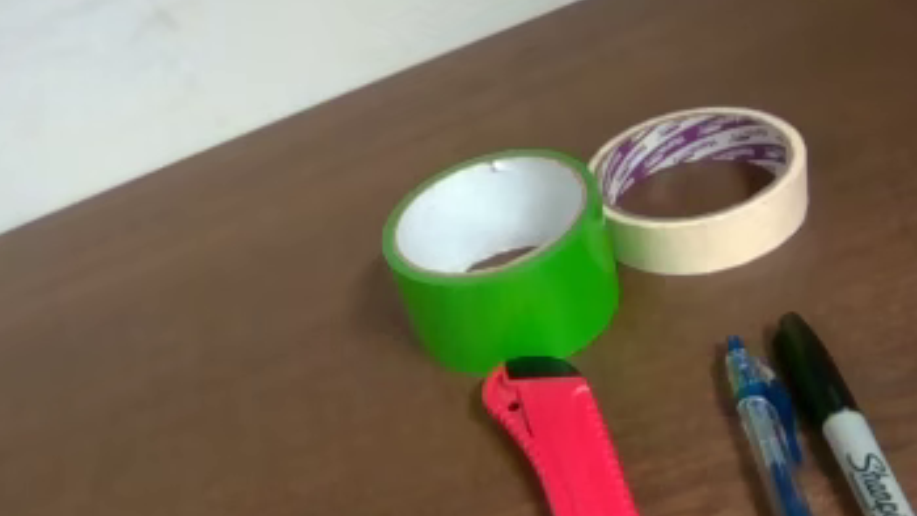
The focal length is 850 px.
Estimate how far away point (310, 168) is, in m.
0.547
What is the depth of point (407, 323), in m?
0.389
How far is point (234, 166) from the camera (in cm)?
59.1
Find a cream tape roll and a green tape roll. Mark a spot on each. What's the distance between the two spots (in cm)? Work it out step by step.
Cream tape roll: pixel (719, 134), depth: about 39.0 cm
Green tape roll: pixel (509, 202), depth: about 37.8 cm
Difference in the image plane: about 10.4 cm
Depth difference = 39.0 - 37.8 = 1.2 cm
Total distance = sqrt(difference in the image plane^2 + depth difference^2) = sqrt(10.4^2 + 1.2^2) = 10.5 cm
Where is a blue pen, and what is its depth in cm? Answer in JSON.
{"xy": [776, 457], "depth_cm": 26.4}
